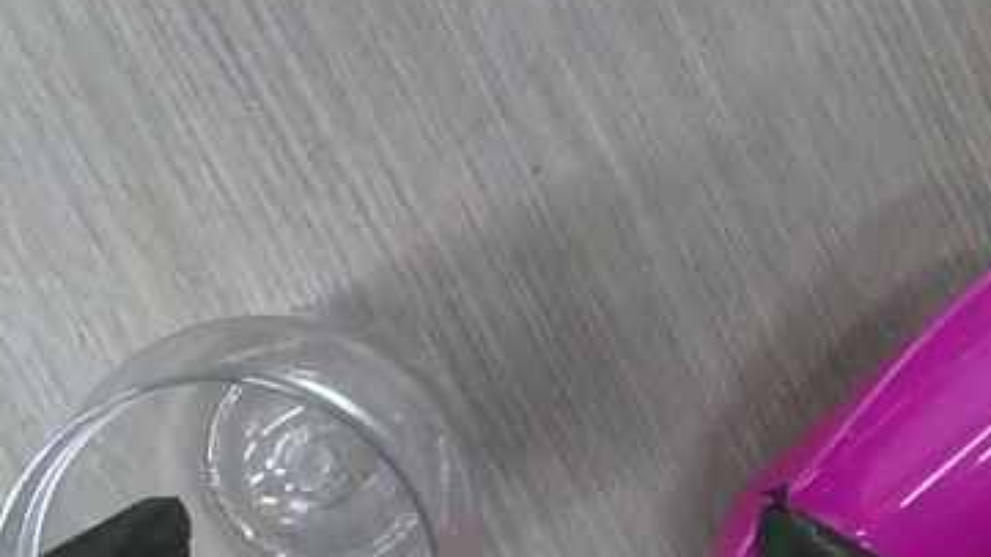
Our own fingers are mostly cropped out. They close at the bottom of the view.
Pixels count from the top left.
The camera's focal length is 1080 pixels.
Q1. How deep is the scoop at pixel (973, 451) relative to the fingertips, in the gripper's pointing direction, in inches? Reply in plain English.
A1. The remaining forward travel before the fingers are even with the scoop at pixel (973, 451) is 2.6 in.

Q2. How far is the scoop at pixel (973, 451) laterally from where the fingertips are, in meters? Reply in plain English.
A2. Seen from the wrist camera, the scoop at pixel (973, 451) is offset from the fingertips by 0.113 m right.

